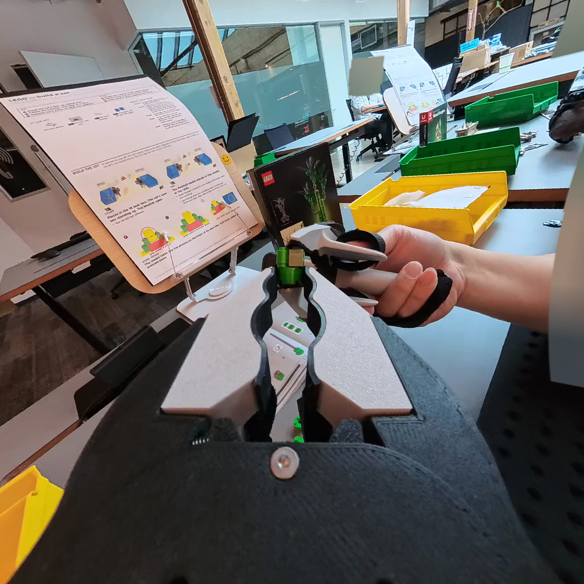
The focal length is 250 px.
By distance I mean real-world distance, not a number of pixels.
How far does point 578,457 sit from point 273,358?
0.35 m

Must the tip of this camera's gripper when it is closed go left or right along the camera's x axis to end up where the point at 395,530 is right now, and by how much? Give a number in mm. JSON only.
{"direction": "right", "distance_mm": 18}

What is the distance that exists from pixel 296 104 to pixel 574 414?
242.45 inches

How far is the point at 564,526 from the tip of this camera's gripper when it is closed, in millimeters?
293

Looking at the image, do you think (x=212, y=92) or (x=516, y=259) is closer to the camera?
(x=516, y=259)

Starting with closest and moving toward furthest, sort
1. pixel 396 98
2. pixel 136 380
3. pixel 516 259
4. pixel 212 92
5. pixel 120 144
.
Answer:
pixel 136 380 < pixel 516 259 < pixel 120 144 < pixel 396 98 < pixel 212 92

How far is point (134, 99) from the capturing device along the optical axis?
1.688 feet

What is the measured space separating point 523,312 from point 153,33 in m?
5.13

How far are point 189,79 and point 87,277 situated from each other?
411.5 cm

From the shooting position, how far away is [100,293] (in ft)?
9.64

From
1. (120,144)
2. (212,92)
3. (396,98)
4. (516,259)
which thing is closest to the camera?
(516,259)

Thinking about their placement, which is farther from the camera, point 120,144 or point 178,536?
point 120,144

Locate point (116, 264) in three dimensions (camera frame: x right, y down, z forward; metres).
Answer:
(-0.328, -0.051, 0.458)

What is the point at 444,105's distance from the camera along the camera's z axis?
1.09 meters

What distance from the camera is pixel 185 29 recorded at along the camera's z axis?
131.96 inches

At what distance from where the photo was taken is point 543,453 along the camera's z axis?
0.746ft

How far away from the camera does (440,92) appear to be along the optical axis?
1260 mm

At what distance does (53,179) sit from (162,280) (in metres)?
3.98

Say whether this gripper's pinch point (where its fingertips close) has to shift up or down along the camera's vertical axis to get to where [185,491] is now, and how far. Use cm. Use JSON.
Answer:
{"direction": "down", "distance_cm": 5.2}

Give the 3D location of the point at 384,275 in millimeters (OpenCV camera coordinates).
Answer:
(83, -15, 221)

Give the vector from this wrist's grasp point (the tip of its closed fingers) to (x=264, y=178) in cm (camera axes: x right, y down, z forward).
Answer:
(-6.0, -23.2, 37.7)

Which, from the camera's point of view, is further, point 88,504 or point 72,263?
point 72,263

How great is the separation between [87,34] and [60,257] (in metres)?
3.77

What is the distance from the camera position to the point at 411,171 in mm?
782

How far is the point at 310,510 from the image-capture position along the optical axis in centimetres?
4.4

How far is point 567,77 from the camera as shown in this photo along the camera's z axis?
1.17 meters

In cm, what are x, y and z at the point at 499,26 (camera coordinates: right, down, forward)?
(395.5, -505.4, 466.1)
